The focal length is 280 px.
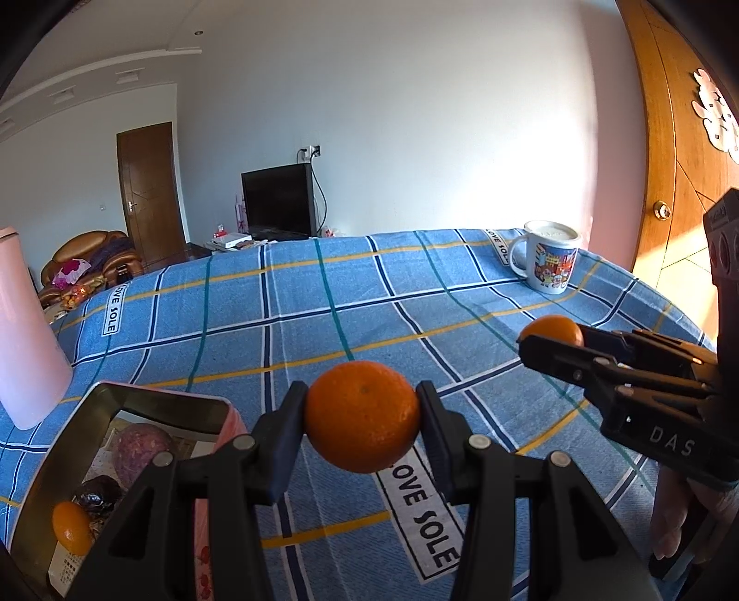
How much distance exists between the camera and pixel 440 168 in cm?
109.1

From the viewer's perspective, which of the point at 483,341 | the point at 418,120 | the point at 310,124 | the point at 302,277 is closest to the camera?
the point at 483,341

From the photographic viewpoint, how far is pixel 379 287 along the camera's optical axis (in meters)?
0.358

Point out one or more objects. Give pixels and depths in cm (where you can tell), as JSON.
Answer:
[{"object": "metal tin", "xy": [69, 463]}, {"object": "blue checked tablecloth", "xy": [324, 324], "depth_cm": 30.9}, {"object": "wooden door", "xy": [670, 162]}, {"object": "purple round fruit", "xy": [141, 450], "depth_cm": 11.2}]

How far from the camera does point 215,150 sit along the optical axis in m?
2.243

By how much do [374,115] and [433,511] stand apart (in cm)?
151.4

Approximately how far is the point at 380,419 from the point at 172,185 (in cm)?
453.0

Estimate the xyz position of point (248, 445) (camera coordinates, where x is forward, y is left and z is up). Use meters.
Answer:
(0.073, 0.034, -0.039)

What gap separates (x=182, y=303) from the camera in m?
0.306

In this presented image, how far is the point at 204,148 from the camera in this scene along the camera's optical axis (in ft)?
7.847

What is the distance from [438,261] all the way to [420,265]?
32mm

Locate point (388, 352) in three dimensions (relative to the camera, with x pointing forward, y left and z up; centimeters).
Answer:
(26.6, -2.6, -3.4)

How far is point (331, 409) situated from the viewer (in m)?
0.095

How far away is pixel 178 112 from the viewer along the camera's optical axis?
2587 mm

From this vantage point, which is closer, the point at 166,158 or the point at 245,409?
the point at 245,409

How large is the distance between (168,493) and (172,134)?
4664 millimetres

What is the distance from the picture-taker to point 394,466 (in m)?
0.161

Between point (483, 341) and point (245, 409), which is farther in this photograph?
point (483, 341)
